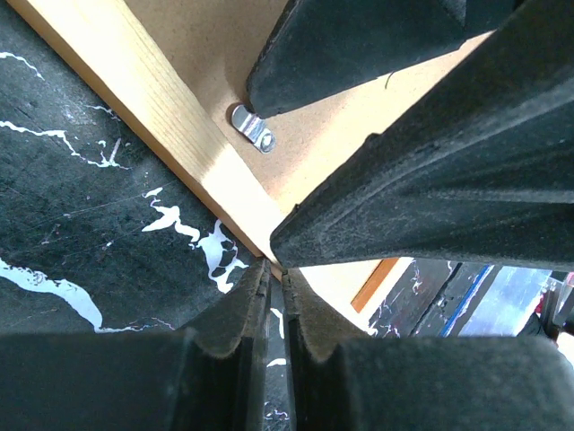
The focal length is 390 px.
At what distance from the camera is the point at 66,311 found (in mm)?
116

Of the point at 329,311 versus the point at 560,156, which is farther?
the point at 329,311

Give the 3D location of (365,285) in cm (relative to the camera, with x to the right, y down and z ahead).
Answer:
(4.4, 3.9, 21.8)

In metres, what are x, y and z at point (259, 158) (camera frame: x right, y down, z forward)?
(-0.010, -0.020, 0.138)

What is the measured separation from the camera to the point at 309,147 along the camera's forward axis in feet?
0.504

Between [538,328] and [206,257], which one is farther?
[538,328]

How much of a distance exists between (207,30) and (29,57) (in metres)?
0.044

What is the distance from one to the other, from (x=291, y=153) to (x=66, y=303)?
0.299ft

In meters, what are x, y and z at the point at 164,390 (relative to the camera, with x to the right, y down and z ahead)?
(-0.010, 0.015, 0.032)

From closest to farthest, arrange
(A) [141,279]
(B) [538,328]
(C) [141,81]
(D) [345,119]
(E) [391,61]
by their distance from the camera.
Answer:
(C) [141,81] < (E) [391,61] < (A) [141,279] < (D) [345,119] < (B) [538,328]

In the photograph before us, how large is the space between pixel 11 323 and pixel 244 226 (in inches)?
2.84

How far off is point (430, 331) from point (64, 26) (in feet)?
1.305

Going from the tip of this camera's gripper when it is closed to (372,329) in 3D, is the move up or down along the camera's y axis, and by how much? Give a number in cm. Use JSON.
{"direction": "down", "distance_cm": 6.3}

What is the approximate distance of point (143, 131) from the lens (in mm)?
98

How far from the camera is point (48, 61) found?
0.090 m

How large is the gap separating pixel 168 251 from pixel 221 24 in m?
0.075

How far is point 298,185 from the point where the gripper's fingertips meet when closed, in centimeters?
3.4

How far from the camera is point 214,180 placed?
111mm

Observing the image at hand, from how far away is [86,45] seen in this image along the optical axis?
0.077 metres

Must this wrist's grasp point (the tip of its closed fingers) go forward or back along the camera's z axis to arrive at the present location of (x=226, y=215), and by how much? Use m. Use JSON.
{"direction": "back", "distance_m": 0.024}

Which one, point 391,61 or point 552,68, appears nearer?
point 552,68

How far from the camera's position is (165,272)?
0.448ft

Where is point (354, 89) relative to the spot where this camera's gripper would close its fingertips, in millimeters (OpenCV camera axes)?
(33, -70, 9)

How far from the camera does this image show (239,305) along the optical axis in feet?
0.313

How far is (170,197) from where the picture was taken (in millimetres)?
127

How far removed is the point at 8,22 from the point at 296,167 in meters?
0.098

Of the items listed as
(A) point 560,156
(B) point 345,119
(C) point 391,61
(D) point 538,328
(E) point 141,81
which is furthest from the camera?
(D) point 538,328
